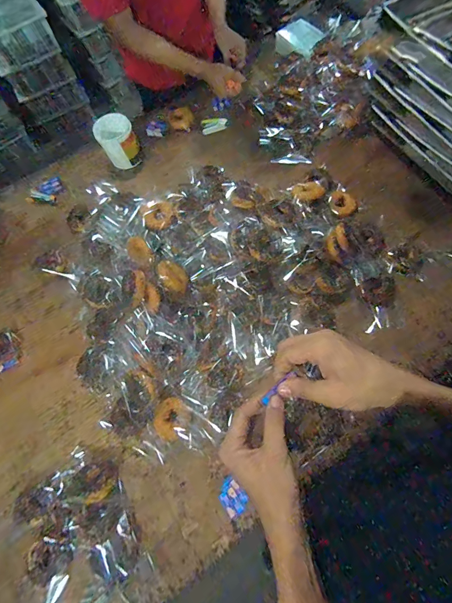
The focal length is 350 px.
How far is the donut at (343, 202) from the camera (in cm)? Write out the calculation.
Edge pixels: (331, 193), (353, 214)
True size ≈ 8.1 cm
Size in pixels = √((353 - 331)² + (214 - 193)²) = 30 px
Distance = focal length × true size / size in pixels = 350 × 8.1 / 30 = 94.5 cm
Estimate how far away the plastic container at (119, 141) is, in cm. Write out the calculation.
Edge pixels: (103, 115), (136, 166)
True size ≈ 17.7 cm
Size in pixels = √((136 - 103)² + (166 - 115)²) = 61 px
Distance = focal length × true size / size in pixels = 350 × 17.7 / 61 = 101.6 cm
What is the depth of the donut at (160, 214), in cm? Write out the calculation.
Edge pixels: (143, 216), (177, 216)
True size ≈ 9.1 cm
Size in pixels = 177 - 143 = 34 px
Distance = focal length × true size / size in pixels = 350 × 9.1 / 34 = 93.7 cm
